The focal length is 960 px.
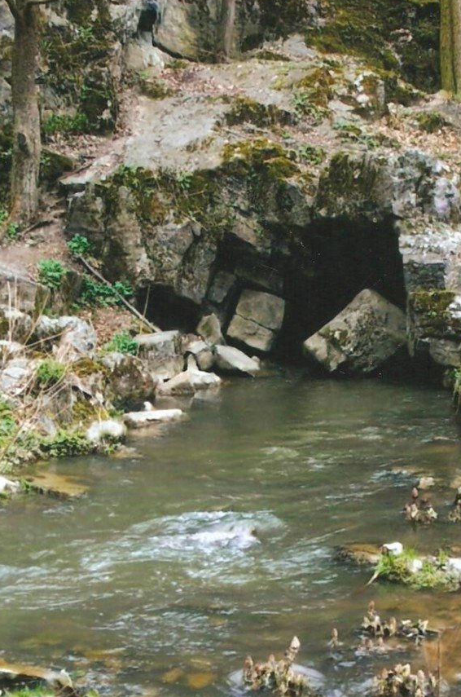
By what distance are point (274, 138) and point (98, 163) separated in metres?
3.24

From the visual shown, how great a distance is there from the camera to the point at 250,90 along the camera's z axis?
19.0 meters

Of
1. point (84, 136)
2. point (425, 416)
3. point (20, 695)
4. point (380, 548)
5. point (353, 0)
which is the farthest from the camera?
point (353, 0)

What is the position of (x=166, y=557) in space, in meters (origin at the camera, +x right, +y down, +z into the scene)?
(-0.52, 1.71, 7.87)

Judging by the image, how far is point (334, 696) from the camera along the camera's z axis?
5444 millimetres

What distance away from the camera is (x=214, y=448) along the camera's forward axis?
11321 millimetres

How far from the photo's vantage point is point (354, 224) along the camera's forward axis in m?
15.8

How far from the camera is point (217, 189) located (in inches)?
642

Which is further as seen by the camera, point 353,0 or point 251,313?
point 353,0

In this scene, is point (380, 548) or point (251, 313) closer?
point (380, 548)

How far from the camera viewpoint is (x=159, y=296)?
1642 cm

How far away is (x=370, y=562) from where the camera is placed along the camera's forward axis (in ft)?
24.5

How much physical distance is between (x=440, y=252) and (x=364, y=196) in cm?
179

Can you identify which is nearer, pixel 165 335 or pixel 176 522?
pixel 176 522

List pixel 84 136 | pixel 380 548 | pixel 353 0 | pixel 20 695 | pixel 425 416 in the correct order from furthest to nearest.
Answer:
pixel 353 0 → pixel 84 136 → pixel 425 416 → pixel 380 548 → pixel 20 695

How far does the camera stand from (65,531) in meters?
8.56

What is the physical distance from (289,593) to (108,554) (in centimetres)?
173

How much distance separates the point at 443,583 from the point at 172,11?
19699 millimetres

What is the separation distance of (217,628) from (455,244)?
9.52 m

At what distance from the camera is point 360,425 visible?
40.0ft

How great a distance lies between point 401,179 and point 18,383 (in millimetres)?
7150

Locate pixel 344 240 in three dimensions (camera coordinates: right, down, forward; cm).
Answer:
(193, -182, 1624)

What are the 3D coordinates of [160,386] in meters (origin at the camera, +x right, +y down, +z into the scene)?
(-1.04, 0.57, 14.35)
